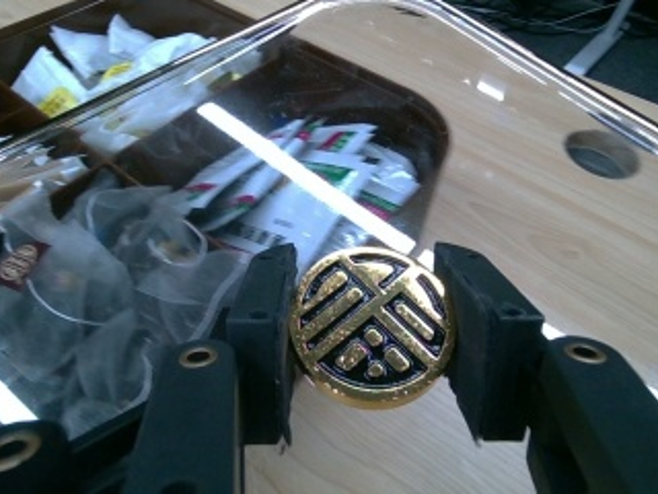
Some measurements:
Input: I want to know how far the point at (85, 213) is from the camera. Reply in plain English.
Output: Its depth is about 185 mm.
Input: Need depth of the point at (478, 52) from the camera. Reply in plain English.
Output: I'd estimate 374 mm.
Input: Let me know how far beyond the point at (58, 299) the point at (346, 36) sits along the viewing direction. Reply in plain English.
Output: Approximately 223 mm.
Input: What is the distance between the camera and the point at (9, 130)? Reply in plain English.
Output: The camera is 271 mm from the point at (9, 130).
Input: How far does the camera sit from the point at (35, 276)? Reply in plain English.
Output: It's 163 mm away.
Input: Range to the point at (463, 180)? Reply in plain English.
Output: 284 mm.
